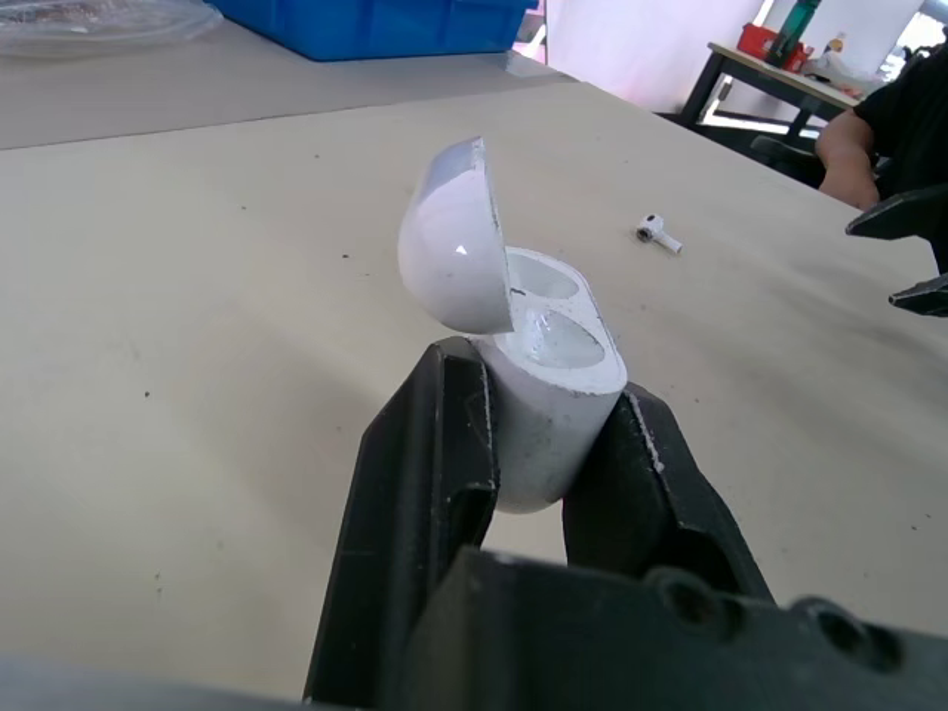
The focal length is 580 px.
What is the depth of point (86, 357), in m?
0.154
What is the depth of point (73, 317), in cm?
16.5
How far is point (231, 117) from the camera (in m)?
0.303
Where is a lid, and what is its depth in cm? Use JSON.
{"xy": [452, 255], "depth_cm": 6.6}
